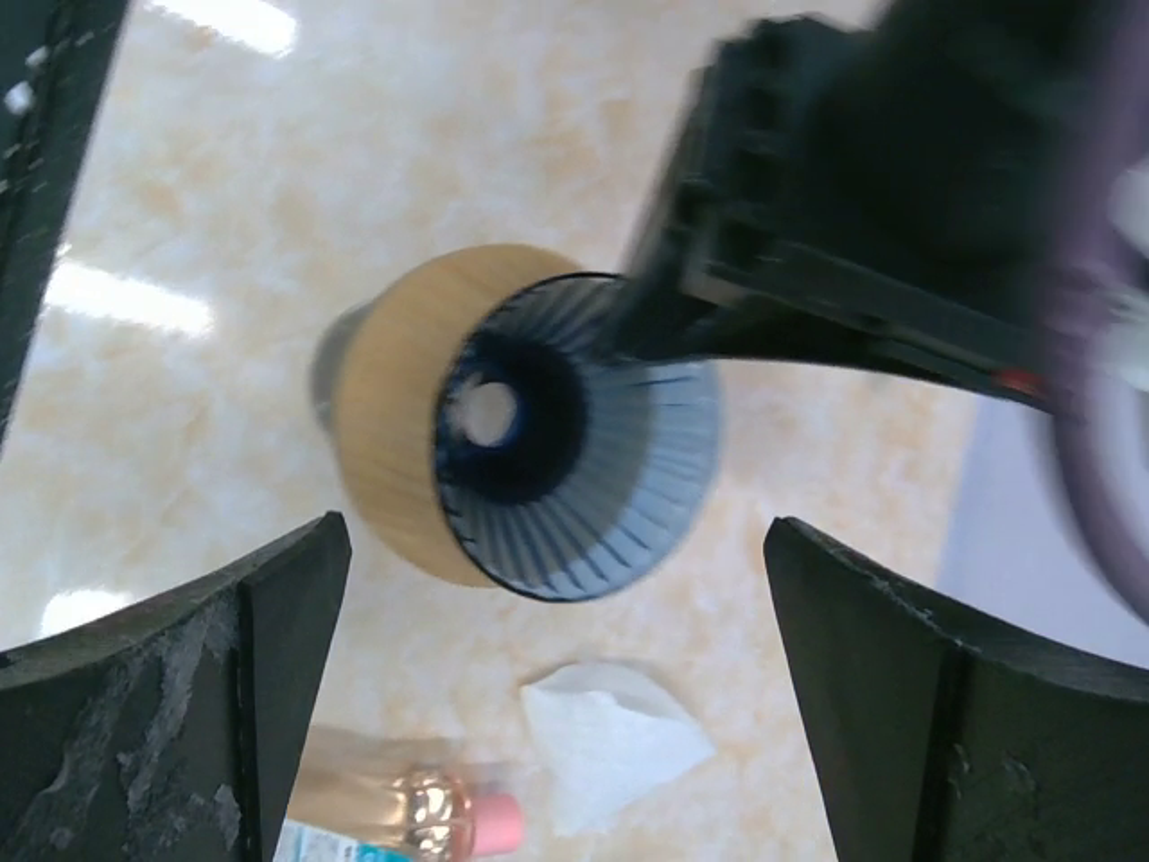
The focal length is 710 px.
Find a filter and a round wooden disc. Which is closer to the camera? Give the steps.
Filter: at (516, 462), depth ≈ 26.0 cm
Round wooden disc: at (404, 345), depth ≈ 22.2 cm
Depths: 22.2 < 26.0
Answer: round wooden disc
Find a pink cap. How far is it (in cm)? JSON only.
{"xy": [499, 826], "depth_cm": 38.2}
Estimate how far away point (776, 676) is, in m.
0.552
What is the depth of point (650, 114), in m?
0.440
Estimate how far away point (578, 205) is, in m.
0.418
